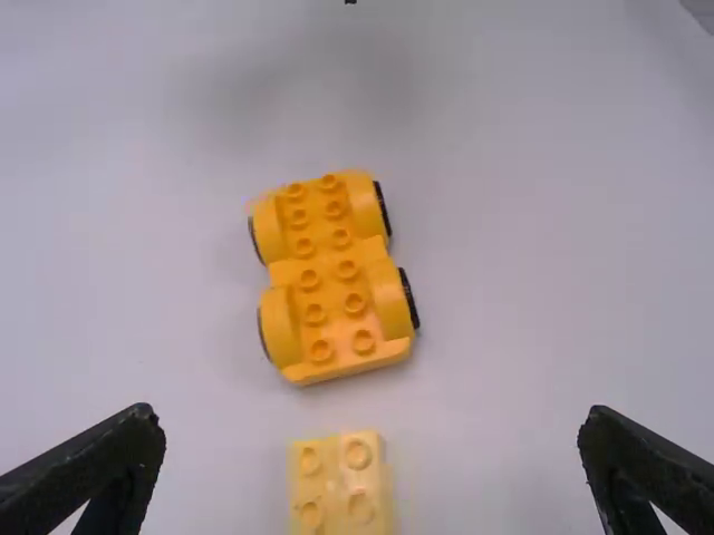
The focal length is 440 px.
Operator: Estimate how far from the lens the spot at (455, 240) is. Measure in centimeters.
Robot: 20.5 centimeters.
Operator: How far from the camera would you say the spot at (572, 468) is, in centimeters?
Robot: 15.3 centimeters.
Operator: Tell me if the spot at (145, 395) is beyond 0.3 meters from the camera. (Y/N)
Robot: N.
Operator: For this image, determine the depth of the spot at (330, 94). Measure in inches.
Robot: 10.6 inches.
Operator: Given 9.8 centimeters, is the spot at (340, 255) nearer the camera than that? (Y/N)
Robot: N.
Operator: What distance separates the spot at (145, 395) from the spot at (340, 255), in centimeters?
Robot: 10.6 centimeters.
